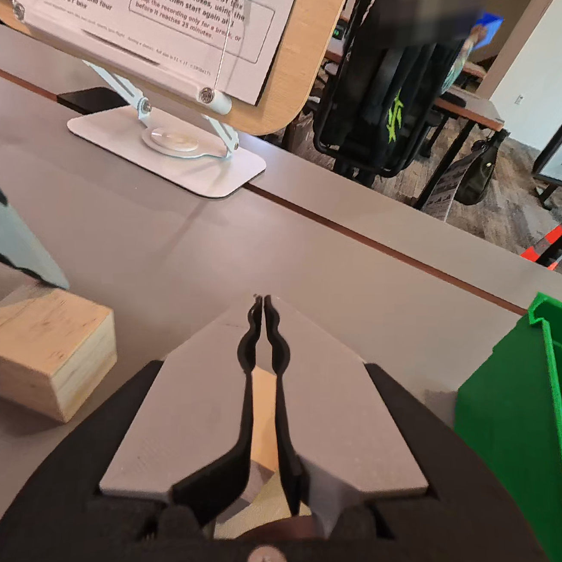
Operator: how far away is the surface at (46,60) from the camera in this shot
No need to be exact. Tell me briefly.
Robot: 60 centimetres.
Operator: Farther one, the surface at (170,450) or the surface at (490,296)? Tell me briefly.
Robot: Looks like the surface at (490,296).
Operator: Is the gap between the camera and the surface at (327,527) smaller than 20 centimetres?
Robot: Yes.
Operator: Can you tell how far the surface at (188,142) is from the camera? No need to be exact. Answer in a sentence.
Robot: It's 49 centimetres away.
